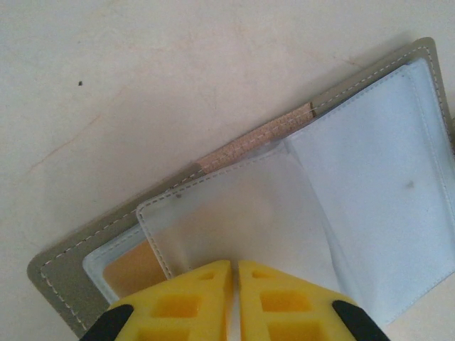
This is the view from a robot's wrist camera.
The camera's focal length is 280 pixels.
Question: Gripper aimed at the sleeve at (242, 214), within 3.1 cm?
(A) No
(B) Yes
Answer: (B) Yes

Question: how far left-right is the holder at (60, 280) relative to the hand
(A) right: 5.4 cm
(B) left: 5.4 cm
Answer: (B) left: 5.4 cm

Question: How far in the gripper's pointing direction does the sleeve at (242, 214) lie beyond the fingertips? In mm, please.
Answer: 10 mm

